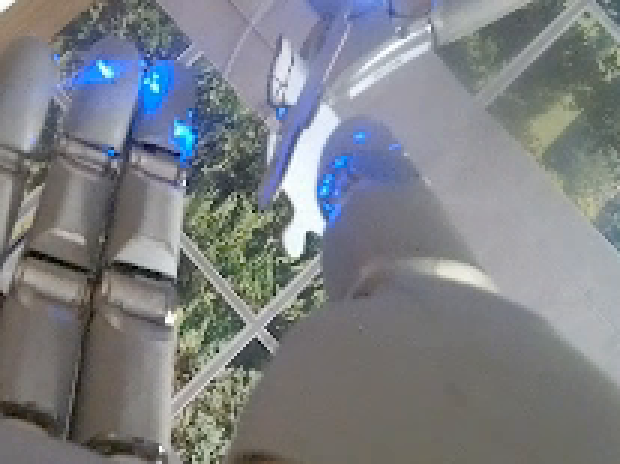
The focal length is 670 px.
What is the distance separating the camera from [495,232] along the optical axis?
0.625 meters

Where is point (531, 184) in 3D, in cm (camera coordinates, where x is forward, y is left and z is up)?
(63.8, -17.2, 3.5)

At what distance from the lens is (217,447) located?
54.1 cm

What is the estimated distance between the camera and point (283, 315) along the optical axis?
22.41 inches

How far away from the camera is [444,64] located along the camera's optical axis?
633 mm

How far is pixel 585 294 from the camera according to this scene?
638 millimetres

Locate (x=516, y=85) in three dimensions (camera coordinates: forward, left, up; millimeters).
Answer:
(646, -162, 113)

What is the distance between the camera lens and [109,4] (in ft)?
1.835

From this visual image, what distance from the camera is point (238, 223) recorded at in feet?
1.863

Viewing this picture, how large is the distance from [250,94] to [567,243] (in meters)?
0.287

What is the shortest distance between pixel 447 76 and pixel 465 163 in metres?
0.071

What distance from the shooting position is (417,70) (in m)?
0.626

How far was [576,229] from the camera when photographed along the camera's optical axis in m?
0.643

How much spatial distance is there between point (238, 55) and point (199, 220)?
136 millimetres

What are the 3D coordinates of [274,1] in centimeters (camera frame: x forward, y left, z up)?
(60.2, 3.7, 18.4)
